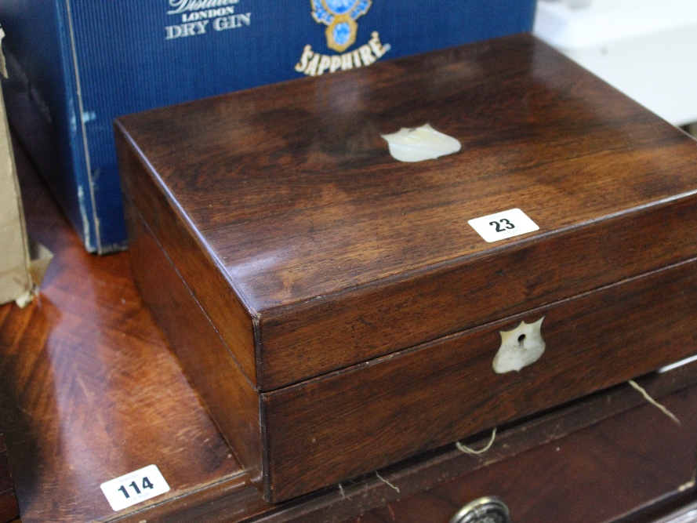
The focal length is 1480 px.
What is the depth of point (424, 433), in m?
0.837
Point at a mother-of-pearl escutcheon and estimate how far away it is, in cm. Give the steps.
Position in the image: (420, 143)
Edges: (381, 136), (459, 144)
Span in pixels = √((459 - 381)² + (144 - 136)²) = 78 px
Actual span ≈ 4.7 cm
Distance = focal length × actual span / span in pixels = 1480 × 4.7 / 78 = 89.2 cm
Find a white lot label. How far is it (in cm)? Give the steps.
Position in the image: (134, 488)
Edges: (106, 496), (163, 478)
Span in pixels = √((163 - 106)² + (496 - 478)²) = 60 px
Actual span ≈ 3.3 cm
Distance = focal length × actual span / span in pixels = 1480 × 3.3 / 60 = 81.4 cm
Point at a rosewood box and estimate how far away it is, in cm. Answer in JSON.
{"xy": [402, 265], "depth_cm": 78.0}
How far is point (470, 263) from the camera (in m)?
0.789
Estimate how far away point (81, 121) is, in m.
0.941
